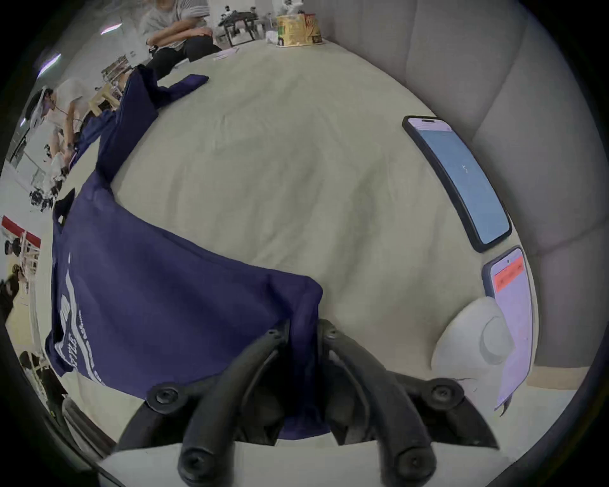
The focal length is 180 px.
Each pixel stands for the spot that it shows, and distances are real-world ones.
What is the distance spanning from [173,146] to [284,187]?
16.8 cm

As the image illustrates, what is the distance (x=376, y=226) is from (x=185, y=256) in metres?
0.14

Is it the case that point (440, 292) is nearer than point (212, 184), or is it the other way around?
point (440, 292)

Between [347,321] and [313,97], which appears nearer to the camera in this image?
[347,321]

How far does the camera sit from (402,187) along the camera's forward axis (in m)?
0.13

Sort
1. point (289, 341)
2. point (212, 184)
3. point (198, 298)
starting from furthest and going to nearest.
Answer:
1. point (212, 184)
2. point (198, 298)
3. point (289, 341)

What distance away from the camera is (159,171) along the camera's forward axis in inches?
5.91

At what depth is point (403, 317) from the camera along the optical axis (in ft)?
0.33

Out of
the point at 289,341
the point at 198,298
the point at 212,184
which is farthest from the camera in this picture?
the point at 212,184

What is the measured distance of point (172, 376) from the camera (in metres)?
0.08

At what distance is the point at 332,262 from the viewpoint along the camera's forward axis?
0.11 m

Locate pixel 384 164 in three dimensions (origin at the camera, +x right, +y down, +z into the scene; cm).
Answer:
(6.8, -6.8, 13.5)

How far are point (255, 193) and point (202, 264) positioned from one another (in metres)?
0.07

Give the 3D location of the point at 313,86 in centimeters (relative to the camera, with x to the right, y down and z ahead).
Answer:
(1.2, -21.3, 18.3)

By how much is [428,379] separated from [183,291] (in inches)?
7.31

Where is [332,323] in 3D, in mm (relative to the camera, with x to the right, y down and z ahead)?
(17, 47, 101)

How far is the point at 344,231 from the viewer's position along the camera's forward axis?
0.388ft

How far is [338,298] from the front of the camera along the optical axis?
0.10m

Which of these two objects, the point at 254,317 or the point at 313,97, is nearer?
the point at 254,317

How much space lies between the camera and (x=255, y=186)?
0.435 ft

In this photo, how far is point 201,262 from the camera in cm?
11.5

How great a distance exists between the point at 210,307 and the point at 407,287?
13.0 centimetres

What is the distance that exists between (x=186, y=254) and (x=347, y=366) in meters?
0.13
